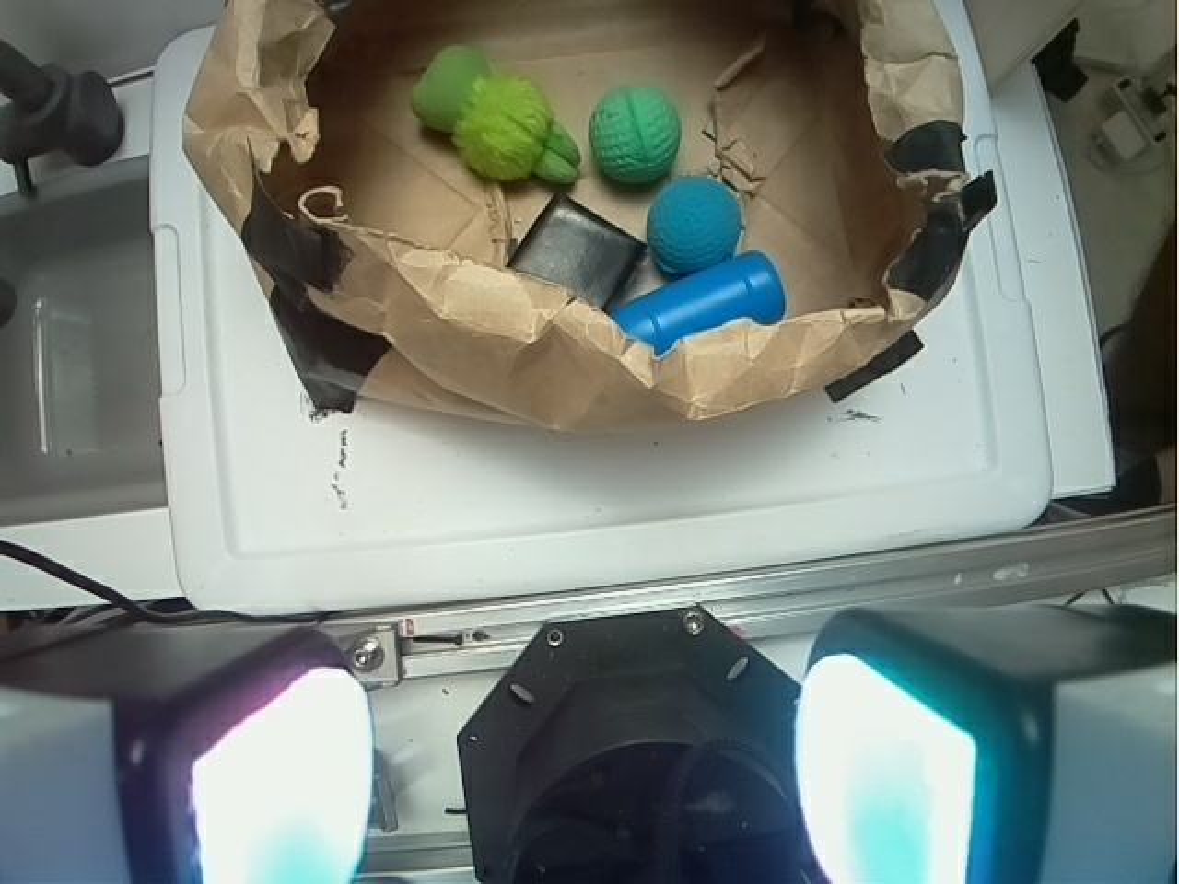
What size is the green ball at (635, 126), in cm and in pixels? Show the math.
True size ≈ 4.0 cm
Edges: (635, 87), (635, 185)
Size in pixels = 185 - 87 = 98 px
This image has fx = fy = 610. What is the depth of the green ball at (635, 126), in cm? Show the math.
Depth = focal length * true size / size in pixels = 610 * 4.0 / 98 = 24.9 cm
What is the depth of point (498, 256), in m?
0.281
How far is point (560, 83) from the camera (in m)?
0.285
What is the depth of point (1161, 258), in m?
0.284
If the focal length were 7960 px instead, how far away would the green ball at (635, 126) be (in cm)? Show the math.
Depth = focal length * true size / size in pixels = 7960 * 4.0 / 98 = 324.9 cm
